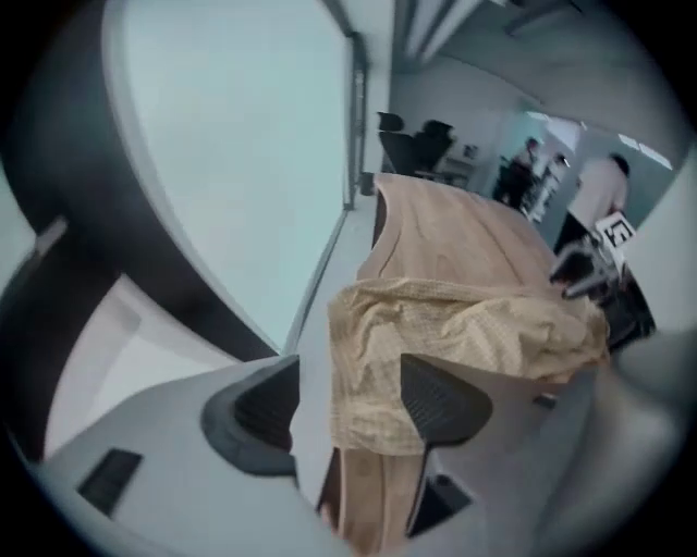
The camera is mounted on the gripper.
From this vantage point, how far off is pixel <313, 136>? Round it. 63 cm
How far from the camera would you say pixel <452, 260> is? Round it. 28 cm
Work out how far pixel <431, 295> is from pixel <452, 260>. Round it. 11 cm
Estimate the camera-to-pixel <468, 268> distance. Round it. 27 cm
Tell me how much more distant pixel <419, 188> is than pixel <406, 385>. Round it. 46 cm
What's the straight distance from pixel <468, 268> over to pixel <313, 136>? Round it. 85 cm
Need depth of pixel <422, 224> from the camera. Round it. 36 cm
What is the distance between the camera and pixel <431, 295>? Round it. 23 cm
